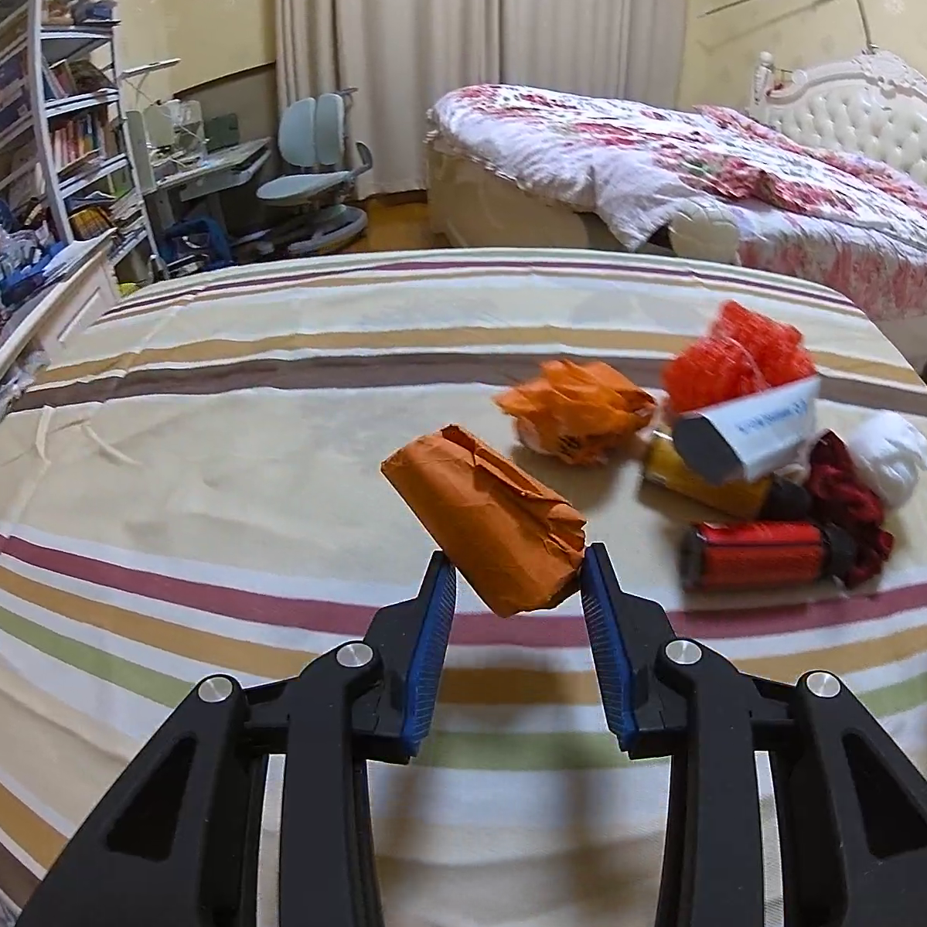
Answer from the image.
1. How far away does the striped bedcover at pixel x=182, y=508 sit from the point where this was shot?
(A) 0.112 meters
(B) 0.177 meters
B
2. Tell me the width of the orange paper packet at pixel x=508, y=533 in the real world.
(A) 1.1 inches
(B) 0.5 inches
A
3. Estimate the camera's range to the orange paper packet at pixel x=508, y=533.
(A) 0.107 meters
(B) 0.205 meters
A
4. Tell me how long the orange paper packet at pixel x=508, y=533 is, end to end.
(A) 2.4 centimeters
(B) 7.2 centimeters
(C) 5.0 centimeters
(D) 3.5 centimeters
C
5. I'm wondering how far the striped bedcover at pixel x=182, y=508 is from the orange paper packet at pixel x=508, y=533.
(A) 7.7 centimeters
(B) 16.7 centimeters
B
